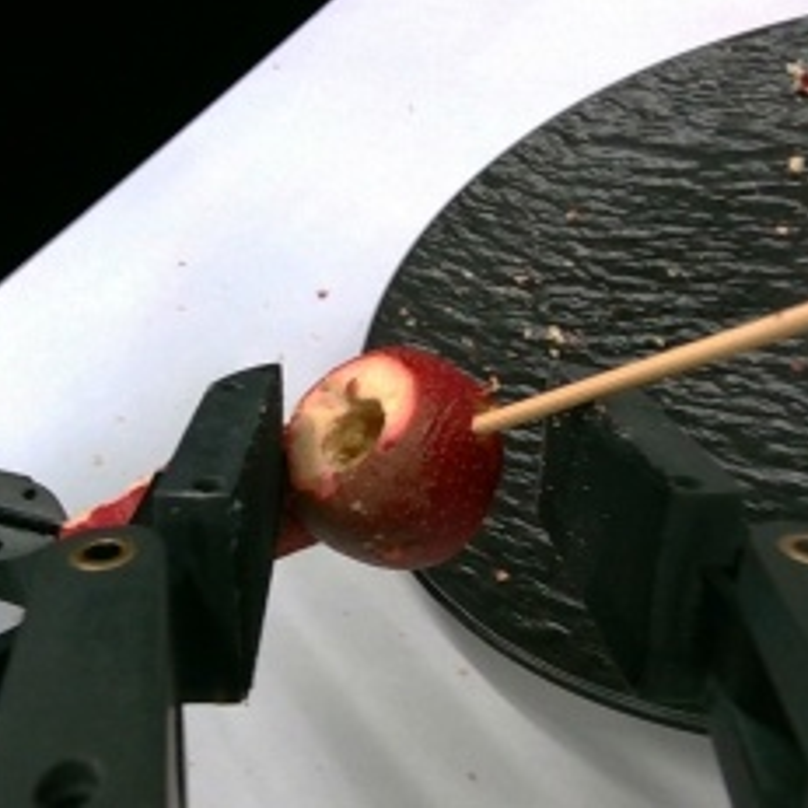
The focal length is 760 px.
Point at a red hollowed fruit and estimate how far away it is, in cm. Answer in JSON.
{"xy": [397, 466], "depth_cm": 9.0}
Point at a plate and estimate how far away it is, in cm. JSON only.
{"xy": [718, 190], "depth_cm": 21.4}
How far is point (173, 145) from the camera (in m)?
0.49
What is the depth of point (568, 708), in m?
0.16
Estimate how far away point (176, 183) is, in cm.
44.8
